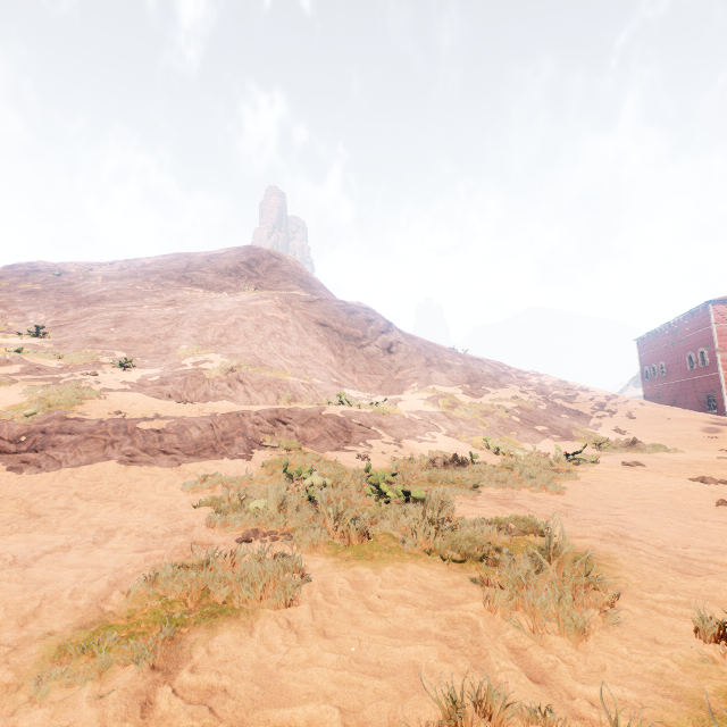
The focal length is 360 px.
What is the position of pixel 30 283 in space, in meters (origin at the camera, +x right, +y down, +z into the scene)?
(-24.33, -5.85, 26.53)

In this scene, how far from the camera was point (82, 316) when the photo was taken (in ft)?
65.9

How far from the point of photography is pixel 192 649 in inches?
83.0

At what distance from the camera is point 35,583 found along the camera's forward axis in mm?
3053

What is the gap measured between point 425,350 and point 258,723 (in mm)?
24702

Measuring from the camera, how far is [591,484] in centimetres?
727

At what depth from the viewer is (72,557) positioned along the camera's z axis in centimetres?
360

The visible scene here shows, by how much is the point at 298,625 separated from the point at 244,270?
119 feet

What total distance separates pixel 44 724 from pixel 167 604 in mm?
1021

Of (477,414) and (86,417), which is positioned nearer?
(86,417)

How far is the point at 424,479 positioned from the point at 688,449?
13.0m

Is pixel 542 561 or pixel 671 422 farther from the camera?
pixel 671 422

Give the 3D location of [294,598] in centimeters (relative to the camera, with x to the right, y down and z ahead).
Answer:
(-50, 172, 266)

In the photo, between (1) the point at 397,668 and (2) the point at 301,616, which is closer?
(1) the point at 397,668

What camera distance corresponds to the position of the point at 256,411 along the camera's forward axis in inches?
413

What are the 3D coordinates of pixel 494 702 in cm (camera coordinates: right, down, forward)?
(57, 146, 157)

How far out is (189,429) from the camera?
9188 millimetres

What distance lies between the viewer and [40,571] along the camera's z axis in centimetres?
324

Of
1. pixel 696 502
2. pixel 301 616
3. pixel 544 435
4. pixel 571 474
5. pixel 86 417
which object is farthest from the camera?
pixel 544 435

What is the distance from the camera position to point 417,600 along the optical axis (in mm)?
2670

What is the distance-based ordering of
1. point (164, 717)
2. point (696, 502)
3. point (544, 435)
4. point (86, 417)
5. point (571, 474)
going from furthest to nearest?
1. point (544, 435)
2. point (86, 417)
3. point (571, 474)
4. point (696, 502)
5. point (164, 717)

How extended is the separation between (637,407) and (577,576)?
2342cm

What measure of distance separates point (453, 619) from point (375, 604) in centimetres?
56
